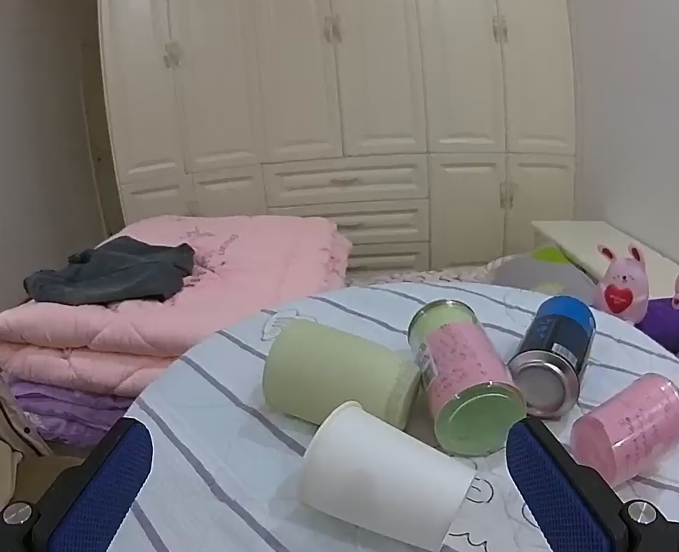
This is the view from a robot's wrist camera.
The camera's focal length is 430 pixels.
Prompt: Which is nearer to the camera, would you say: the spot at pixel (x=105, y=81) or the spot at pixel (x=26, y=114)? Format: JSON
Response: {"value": "spot at pixel (x=105, y=81)"}

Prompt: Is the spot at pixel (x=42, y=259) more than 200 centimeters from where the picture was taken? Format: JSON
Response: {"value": true}

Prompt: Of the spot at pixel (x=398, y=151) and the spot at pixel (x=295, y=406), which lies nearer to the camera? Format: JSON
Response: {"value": "spot at pixel (x=295, y=406)"}

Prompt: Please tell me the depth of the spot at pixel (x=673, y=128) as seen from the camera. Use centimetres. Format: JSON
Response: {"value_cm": 109}

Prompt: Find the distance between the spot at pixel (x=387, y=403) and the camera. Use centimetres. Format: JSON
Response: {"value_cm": 28}

